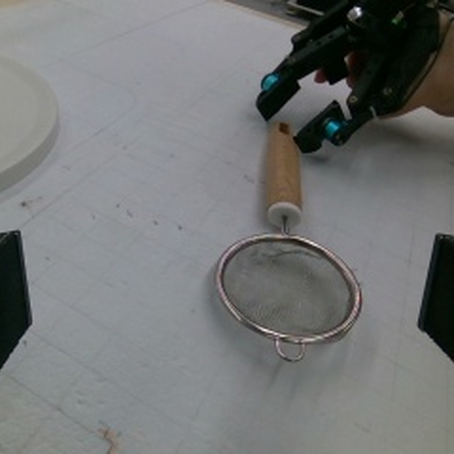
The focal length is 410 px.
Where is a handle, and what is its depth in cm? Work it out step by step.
Pixel: (284, 171)
Endpoints: (263, 174), (299, 174)
Apparent size = 299 - 263 = 36 px
True size: about 2.3 cm
Distance from the camera = focal length * true size / apparent size = 410 * 2.3 / 36 = 26.2 cm
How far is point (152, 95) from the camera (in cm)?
36.1
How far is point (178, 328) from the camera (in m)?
0.186
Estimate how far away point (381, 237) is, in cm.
26.2
